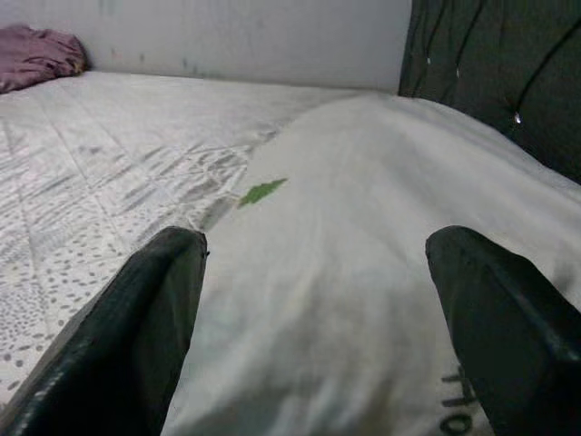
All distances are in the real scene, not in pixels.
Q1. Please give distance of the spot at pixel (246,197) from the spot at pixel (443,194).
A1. 16.5cm

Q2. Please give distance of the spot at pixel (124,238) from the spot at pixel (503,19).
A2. 57.5cm

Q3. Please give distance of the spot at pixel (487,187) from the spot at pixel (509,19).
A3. 34.7cm

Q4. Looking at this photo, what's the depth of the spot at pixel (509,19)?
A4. 46.9cm

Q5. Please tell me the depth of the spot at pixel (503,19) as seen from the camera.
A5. 48.8cm

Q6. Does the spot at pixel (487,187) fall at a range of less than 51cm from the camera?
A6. Yes

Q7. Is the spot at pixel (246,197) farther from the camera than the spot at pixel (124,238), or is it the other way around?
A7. The spot at pixel (124,238)

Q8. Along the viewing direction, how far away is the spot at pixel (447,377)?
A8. 18.4cm

